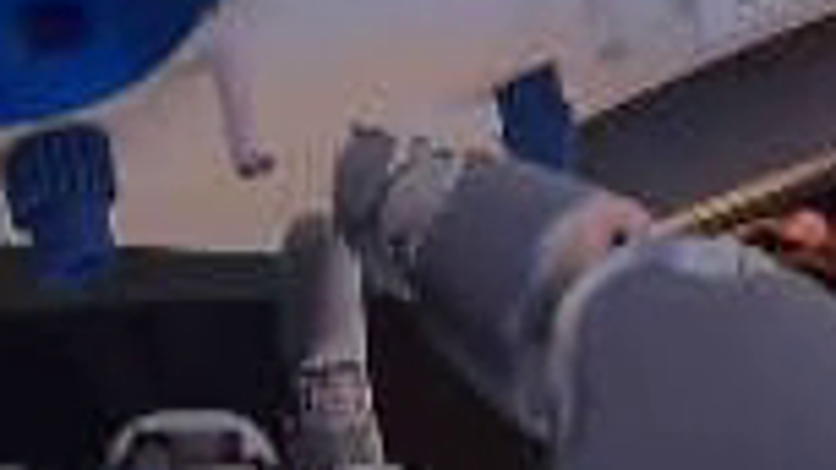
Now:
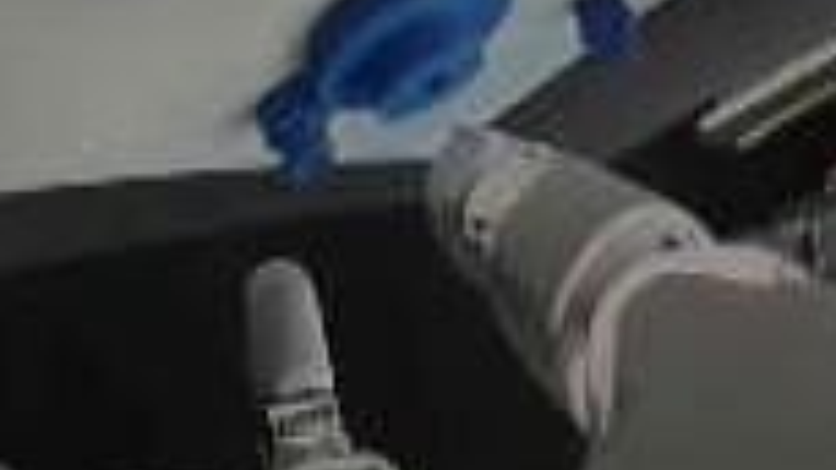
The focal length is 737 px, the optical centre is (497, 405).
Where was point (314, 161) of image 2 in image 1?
[91, 244]
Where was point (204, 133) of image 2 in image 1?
out of view
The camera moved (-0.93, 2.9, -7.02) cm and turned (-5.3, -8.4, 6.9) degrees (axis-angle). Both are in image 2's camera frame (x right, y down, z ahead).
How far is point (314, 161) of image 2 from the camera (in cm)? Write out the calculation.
Same point in image 1: (91, 244)
Lens distortion: too large to triangulate
Depth ≈ 21.1 cm
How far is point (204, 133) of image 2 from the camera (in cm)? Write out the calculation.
Same point in image 1: out of view, so can't triangulate
Depth ≈ 20.5 cm
